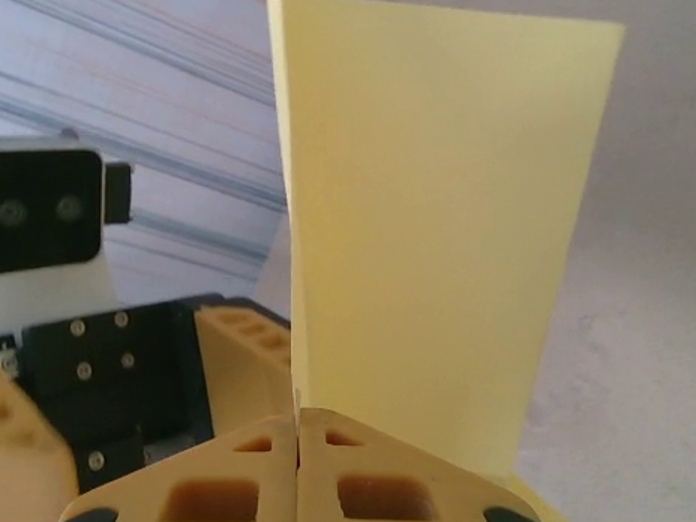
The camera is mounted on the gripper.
Q1. Is pixel <653, 110> or pixel <99, 101> the nearer one?
A1. Pixel <653, 110>

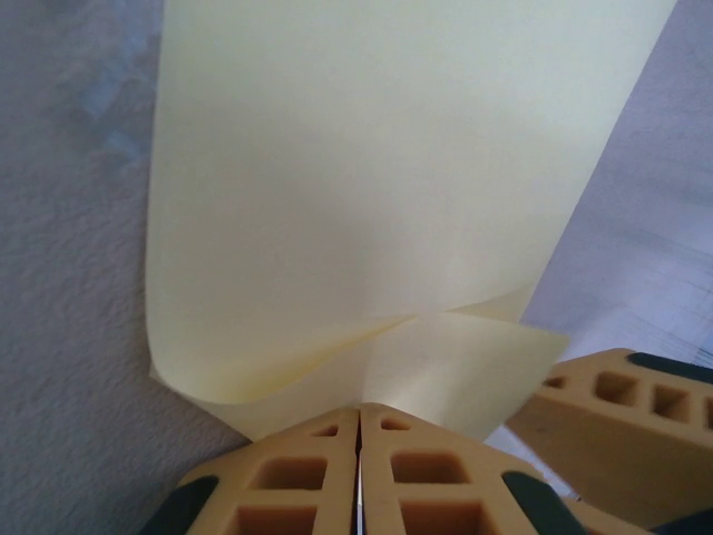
Q2. Is pixel <656, 299> or pixel <349, 217> the nearer one?
A2. Pixel <349, 217>

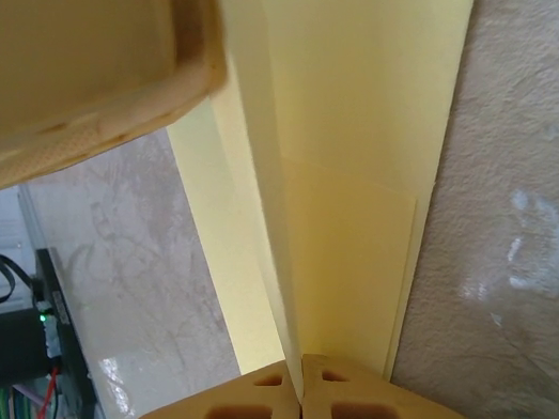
Q3. Is pixel <494, 410> or pixel <162, 329> the nearer one?
A3. Pixel <494, 410>

